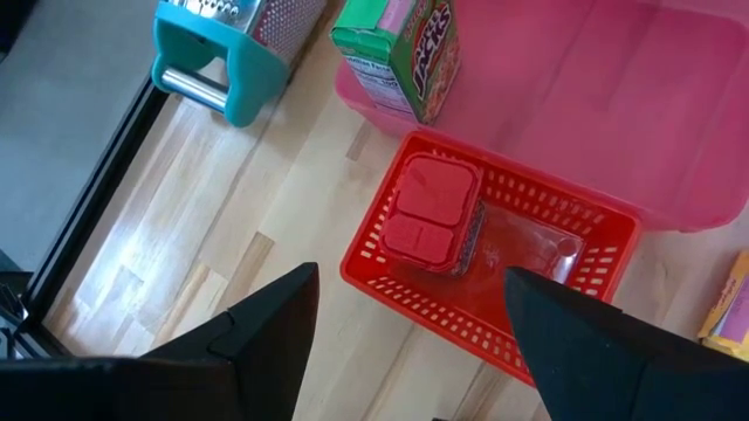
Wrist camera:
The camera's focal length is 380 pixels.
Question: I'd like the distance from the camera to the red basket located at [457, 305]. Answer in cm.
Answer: Estimated at 28.0 cm.

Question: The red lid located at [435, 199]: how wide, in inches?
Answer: That'd be about 1.8 in.

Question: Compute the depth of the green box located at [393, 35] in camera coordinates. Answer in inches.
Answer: That's 8.1 in.

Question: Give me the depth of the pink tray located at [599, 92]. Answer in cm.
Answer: It's 28.4 cm away.

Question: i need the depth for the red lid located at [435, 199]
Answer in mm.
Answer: Estimated at 217 mm.

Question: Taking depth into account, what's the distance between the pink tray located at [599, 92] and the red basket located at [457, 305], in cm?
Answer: Looks like 19.4 cm.

